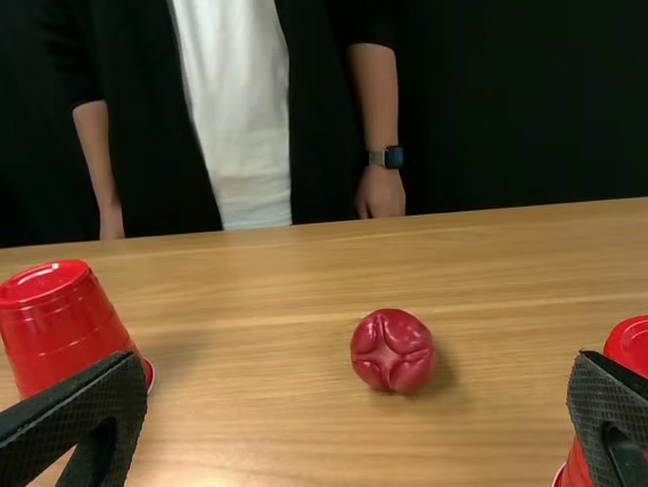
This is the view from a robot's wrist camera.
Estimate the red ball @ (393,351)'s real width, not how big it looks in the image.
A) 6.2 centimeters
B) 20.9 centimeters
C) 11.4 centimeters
A) 6.2 centimeters
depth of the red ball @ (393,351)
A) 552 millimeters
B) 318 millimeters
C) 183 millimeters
B) 318 millimeters
